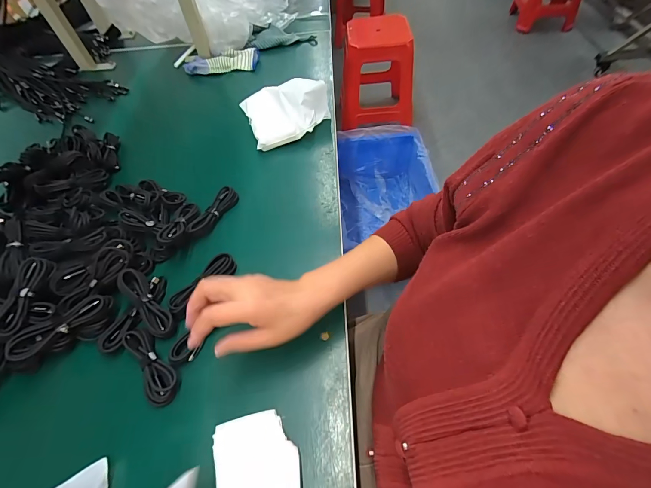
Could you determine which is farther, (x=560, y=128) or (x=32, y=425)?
(x=32, y=425)

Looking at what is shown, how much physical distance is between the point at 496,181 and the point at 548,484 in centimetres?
18.8

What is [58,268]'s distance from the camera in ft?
1.526

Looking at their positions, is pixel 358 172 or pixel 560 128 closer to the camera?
pixel 560 128

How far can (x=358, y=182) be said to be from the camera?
161.6cm

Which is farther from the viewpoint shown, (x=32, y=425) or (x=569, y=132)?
(x=32, y=425)

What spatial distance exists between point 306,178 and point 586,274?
24.51 inches

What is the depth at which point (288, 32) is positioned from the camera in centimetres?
93.6

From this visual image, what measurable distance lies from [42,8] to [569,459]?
118.6cm

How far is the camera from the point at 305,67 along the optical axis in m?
0.860

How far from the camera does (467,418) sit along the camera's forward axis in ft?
0.692

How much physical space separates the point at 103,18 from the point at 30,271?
88.6 cm

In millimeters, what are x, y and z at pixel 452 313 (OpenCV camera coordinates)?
(94, 51, 235)

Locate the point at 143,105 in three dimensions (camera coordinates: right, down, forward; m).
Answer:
(-0.433, -0.329, 0.760)

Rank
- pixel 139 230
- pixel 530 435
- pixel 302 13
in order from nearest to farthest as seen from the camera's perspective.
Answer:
1. pixel 530 435
2. pixel 139 230
3. pixel 302 13

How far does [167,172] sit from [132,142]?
0.102 meters

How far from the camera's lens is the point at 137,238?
0.524m

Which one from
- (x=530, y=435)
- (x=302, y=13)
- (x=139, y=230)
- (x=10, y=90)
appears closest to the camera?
(x=530, y=435)

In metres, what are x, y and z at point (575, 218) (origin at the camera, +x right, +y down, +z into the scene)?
(0.147, -0.015, 0.187)

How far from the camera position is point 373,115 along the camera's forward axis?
5.681ft

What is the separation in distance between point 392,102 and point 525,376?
2.298m

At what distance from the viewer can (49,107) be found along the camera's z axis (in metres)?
0.757

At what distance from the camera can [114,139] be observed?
671 mm
